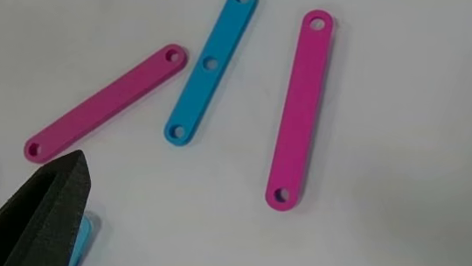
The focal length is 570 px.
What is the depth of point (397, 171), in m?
0.352
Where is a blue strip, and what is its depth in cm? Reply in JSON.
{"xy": [211, 64], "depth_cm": 38.4}
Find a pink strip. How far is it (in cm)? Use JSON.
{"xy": [164, 64], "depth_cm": 38.4}
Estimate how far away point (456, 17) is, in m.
0.366
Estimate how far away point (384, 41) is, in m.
0.371
